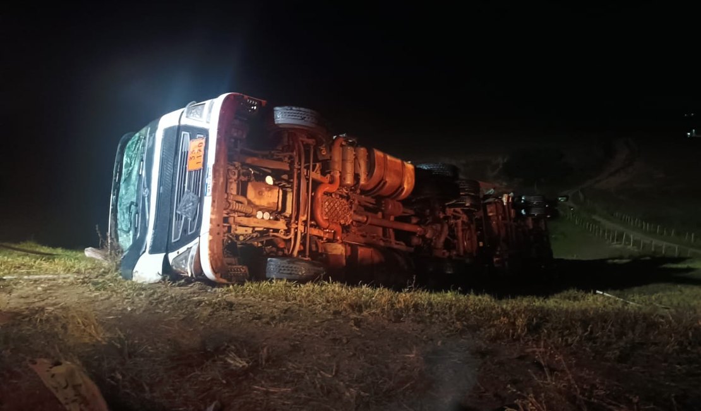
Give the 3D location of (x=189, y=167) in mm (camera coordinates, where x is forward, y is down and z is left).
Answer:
(6602, -487, 2082)

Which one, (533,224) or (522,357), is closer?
(522,357)

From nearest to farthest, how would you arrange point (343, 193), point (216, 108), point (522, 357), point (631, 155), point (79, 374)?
point (79, 374) → point (522, 357) → point (216, 108) → point (343, 193) → point (631, 155)

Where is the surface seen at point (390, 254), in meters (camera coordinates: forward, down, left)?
(9.24, 0.89, -0.73)

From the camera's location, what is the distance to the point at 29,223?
13633 mm

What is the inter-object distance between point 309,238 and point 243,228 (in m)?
1.04

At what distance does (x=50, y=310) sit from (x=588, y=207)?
31634 mm

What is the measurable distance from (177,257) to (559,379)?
15.6ft

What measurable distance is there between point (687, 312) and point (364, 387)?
466cm

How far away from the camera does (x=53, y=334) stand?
3.71 meters

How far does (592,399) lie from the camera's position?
2840 millimetres

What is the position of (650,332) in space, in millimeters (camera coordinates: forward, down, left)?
(4281, 1069, -2523)

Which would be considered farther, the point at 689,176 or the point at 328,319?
the point at 689,176

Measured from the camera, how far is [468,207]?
11.0m

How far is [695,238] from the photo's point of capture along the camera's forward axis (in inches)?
899

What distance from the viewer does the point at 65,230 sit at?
14.1m

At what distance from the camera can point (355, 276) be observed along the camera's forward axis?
329 inches

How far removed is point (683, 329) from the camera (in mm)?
4383

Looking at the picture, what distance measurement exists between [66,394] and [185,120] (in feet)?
15.0

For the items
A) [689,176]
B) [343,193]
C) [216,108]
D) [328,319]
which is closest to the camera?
[328,319]

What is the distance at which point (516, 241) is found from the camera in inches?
535

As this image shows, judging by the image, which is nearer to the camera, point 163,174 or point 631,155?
point 163,174

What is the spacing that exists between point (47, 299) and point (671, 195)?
1373 inches
